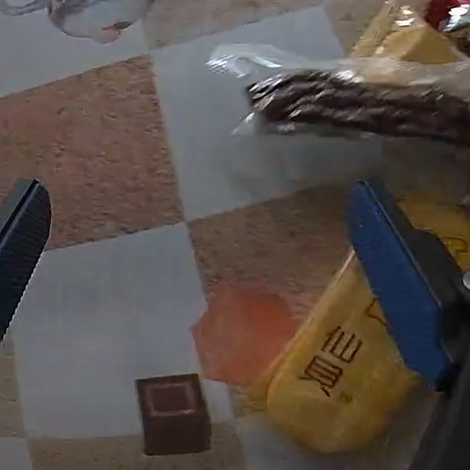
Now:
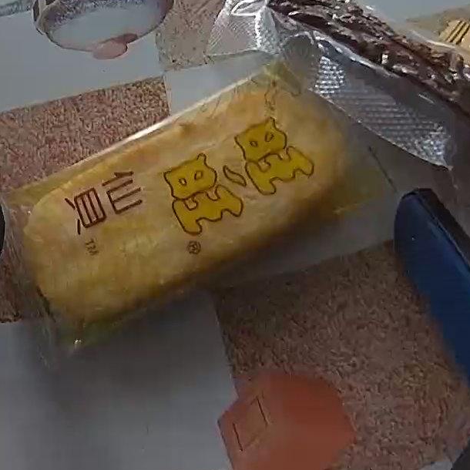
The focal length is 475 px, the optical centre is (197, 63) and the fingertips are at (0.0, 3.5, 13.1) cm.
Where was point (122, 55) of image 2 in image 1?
[117, 39]
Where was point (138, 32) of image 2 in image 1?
[129, 20]
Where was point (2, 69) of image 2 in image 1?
[24, 56]
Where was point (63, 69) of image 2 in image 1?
[71, 53]
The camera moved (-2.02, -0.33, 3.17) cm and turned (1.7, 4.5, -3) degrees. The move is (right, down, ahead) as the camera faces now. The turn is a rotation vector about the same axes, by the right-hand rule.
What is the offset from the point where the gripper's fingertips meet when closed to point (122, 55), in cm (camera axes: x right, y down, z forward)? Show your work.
In image 1: (117, 39)
Lens distortion: small
With the camera's turn undone = (117, 39) rotated by (-1.7, -4.5, 3) degrees = (79, 48)
Disparity in x = 79 − 122 = -43 px
Pixels from centre = 79 − 197 = -118 px
Depth = (focal length × move right − pixels from centre × move ahead) / disparity = (475 × (-2.02) − (-118) × 3.17) / (-43) = (-959.5 − (-374.06)) / (-43) = -585.44 / (-43) = 13.6 cm
Right of the camera = (x − centre x) × depth / focal length = (122 − 197) × 13.6 / 475 = -2.1 cm
Down from the camera = (y − centre y) × depth / focal length = (55 − 63) × 13.6 / 475 = -0.2 cm
From the fingertips = (right, down, depth) − fingertips = (-2.1, -0.2, 13.6) − (0.0, 3.5, 13.1) = (-2.1, -3.7, 0.5) cm
Between the fingers? no
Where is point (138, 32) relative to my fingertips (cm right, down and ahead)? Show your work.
In image 1: (129, 20)
Lens distortion: small
With the camera's turn undone = (129, 20) rotated by (-1.7, -4.5, 3) degrees = (93, 29)
Disparity in x = 93 − 138 = -45 px
Pixels from centre = 93 − 197 = -104 px
Depth = (focal length × move right − pixels from centre × move ahead) / disparity = (475 × (-2.02) − (-104) × 3.17) / (-45) = (-959.5 − (-329.68)) / (-45) = -629.82 / (-45) = 14.0 cm
Right of the camera = (x − centre x) × depth / focal length = (138 − 197) × 14.0 / 475 = -1.7 cm
Down from the camera = (y − centre y) × depth / focal length = (32 − 63) × 14.0 / 475 = -0.9 cm
From the fingertips = (right, down, depth) − fingertips = (-1.7, -0.9, 14.0) − (0.0, 3.5, 13.1) = (-1.7, -4.4, 0.9) cm
Between the fingers? no
